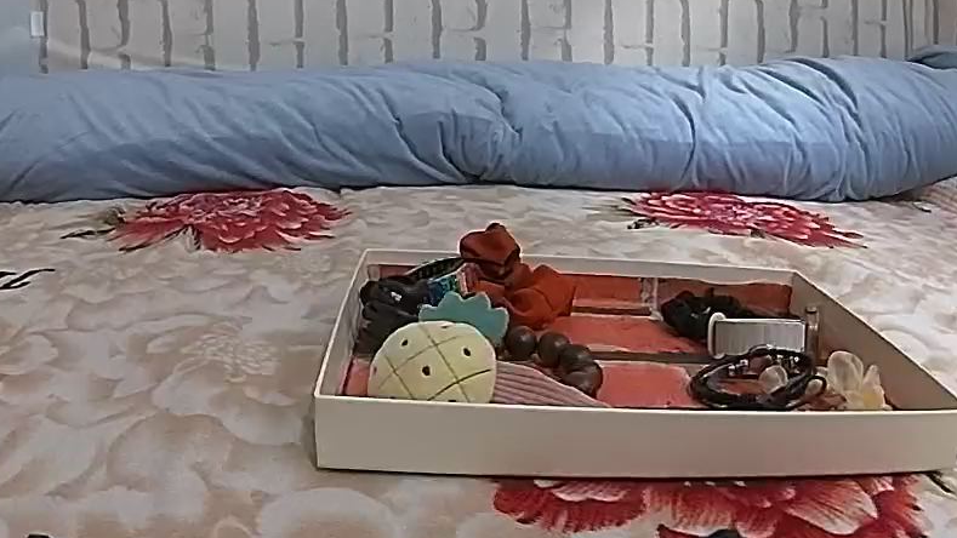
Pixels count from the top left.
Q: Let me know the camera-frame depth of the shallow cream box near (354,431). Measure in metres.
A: about 0.315 metres
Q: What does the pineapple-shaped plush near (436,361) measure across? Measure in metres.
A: about 0.055 metres
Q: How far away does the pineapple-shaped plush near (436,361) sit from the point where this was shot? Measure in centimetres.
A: about 33.1 centimetres
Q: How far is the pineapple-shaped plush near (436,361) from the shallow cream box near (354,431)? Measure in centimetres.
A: about 4.9 centimetres
